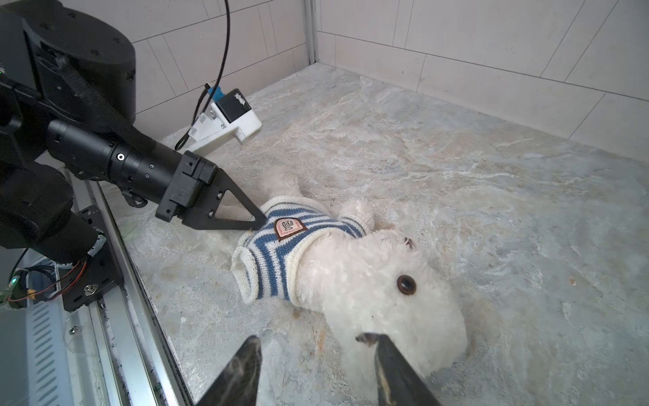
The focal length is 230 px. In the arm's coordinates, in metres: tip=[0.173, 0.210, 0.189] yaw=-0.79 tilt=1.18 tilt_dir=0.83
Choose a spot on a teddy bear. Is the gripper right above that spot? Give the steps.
Teddy bear: at (368, 281)
Going straight down, the gripper lands at: (328, 396)
Gap right in the picture ~ 0.042 m
Gap up in the picture ~ 0.064 m
Picture right, in the arm's axes = (cos(yaw), sin(yaw)) = (cos(-0.79), sin(-0.79)) = (0.704, -0.710)
Picture up, in the arm's axes = (-sin(yaw), cos(yaw)) = (0.710, 0.704)
Move = gap right * picture right + gap up * picture up = 0.042 * (0.704, -0.710) + 0.064 * (0.710, 0.704) = (0.075, 0.015) m
New position = tip + move = (0.173, 0.210) + (0.075, 0.015) = (0.248, 0.225) m
Length of the move = sqrt(0.075**2 + 0.015**2) = 0.076 m
Lined up (within 0.02 m)? 0.076 >= 0.02, so no
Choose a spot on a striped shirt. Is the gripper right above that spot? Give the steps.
Striped shirt: at (281, 246)
Going straight down, the gripper lands at: (328, 396)
Gap right in the picture ~ -0.040 m
Gap up in the picture ~ 0.110 m
Picture right, in the arm's axes = (cos(yaw), sin(yaw)) = (cos(-0.79), sin(-0.79)) = (0.704, -0.710)
Picture up, in the arm's axes = (-sin(yaw), cos(yaw)) = (0.710, 0.704)
Move = gap right * picture right + gap up * picture up = -0.040 * (0.704, -0.710) + 0.110 * (0.710, 0.704) = (0.050, 0.106) m
New position = tip + move = (0.173, 0.210) + (0.050, 0.106) = (0.223, 0.316) m
Length of the move = sqrt(0.050**2 + 0.106**2) = 0.117 m
Lined up (within 0.02 m)? 0.117 >= 0.02, so no
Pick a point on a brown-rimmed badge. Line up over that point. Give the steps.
Brown-rimmed badge: at (290, 227)
Going straight down, the gripper lands at: (328, 396)
Gap right in the picture ~ -0.031 m
Gap up in the picture ~ 0.132 m
Picture right, in the arm's axes = (cos(yaw), sin(yaw)) = (cos(-0.79), sin(-0.79)) = (0.704, -0.710)
Picture up, in the arm's axes = (-sin(yaw), cos(yaw)) = (0.710, 0.704)
Move = gap right * picture right + gap up * picture up = -0.031 * (0.704, -0.710) + 0.132 * (0.710, 0.704) = (0.072, 0.115) m
New position = tip + move = (0.173, 0.210) + (0.072, 0.115) = (0.245, 0.325) m
Length of the move = sqrt(0.072**2 + 0.115**2) = 0.136 m
Lined up already (within 0.02 m)? 0.136 >= 0.02, so no
